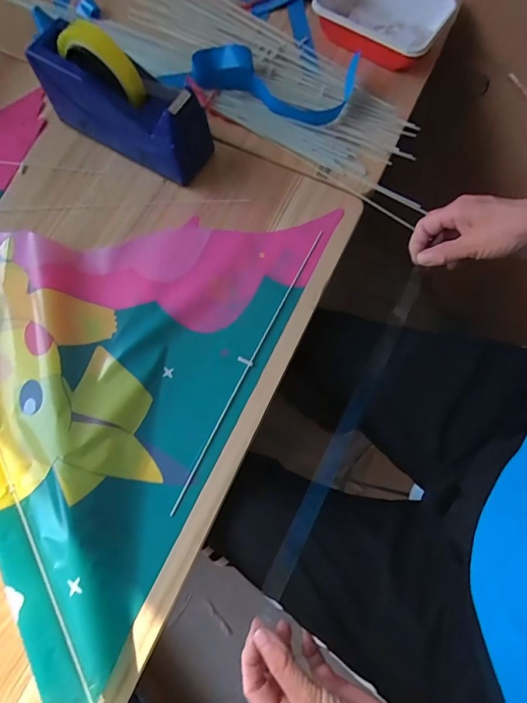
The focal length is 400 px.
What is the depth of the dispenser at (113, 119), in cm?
46.7
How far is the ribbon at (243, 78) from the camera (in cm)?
52.6
